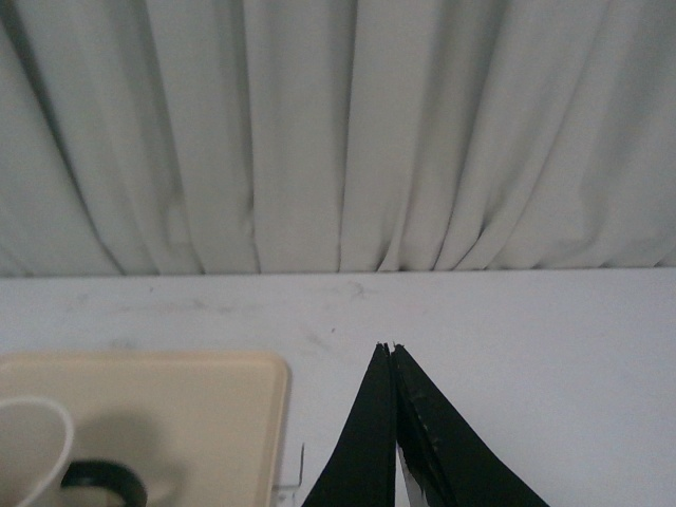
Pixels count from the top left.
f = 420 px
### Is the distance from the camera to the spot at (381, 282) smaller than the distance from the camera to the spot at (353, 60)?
no

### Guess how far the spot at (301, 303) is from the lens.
50.1 cm

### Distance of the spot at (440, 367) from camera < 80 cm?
yes

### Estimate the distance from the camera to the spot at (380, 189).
45.0 cm

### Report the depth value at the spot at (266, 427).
35.7 cm

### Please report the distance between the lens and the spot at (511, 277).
55.3 cm

